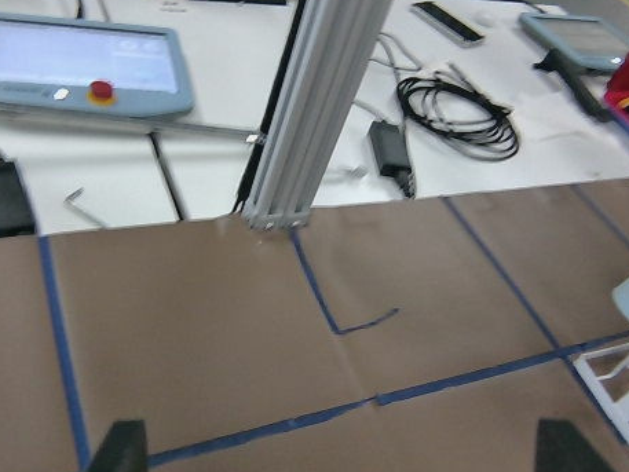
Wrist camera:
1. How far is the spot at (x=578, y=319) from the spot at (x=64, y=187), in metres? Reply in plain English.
~0.61 meters
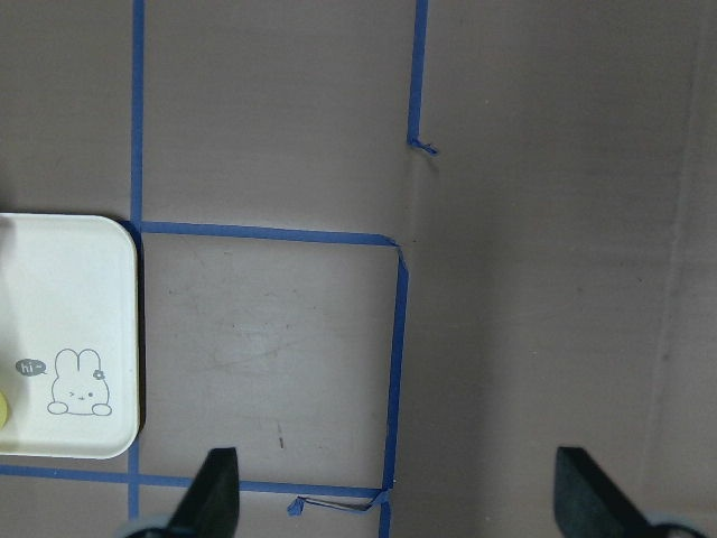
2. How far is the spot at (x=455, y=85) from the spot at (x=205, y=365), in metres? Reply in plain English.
~0.33 meters
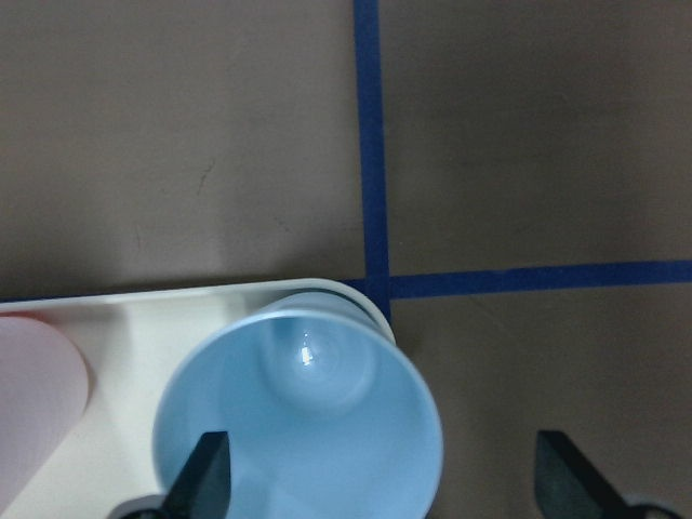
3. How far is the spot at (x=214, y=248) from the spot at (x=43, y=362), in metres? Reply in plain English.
~0.07 meters
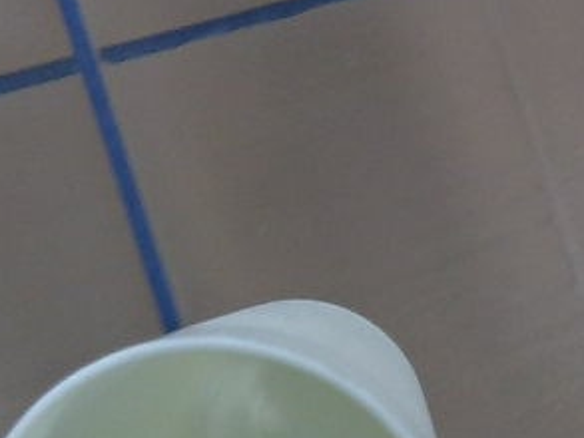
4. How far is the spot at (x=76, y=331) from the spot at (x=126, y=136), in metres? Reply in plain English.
~0.11 meters
